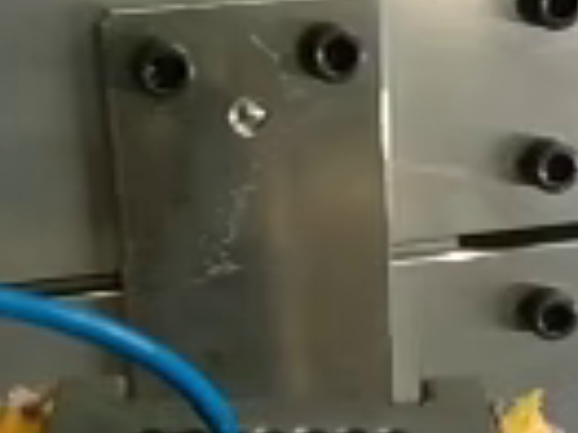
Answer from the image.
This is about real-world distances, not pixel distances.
The estimated distance from the spot at pixel [350, 6] to the spot at pixel [509, 148] is 1.7 in.
From where the picture was taken, the spot at pixel [24, 161] is about 9.3 in away.
Straight-line distance, the spot at pixel [416, 284] to the spot at pixel [390, 377]: 0.7 in.
The distance between the camera and the spot at pixel [227, 99] comes out to 9.2 in.
